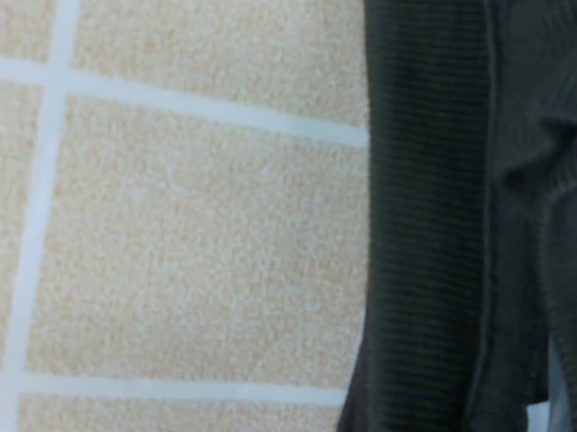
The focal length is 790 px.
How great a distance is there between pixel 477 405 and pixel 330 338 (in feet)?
0.09

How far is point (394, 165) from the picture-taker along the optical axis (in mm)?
93

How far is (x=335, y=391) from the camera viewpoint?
11.7cm

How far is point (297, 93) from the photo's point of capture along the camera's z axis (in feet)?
0.35

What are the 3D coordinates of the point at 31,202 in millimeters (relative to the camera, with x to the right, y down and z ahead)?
(-31, -2, 102)

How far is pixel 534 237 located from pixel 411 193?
15 mm

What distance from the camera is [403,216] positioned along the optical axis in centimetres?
9.2

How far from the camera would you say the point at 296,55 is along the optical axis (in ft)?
0.34

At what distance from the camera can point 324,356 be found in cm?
11.5

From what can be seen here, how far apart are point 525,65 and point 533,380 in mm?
38

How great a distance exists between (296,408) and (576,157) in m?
0.06

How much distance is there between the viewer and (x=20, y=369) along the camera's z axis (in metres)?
0.11

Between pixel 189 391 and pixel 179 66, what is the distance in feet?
0.14

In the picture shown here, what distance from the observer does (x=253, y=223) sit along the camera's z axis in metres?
0.11

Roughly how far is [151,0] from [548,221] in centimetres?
5.4

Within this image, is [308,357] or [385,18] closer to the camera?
[385,18]

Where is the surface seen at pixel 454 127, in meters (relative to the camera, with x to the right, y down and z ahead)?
(0.020, -0.011, 0.093)

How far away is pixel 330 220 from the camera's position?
0.363ft

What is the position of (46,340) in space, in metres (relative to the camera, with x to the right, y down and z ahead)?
(-0.031, 0.016, 0.106)
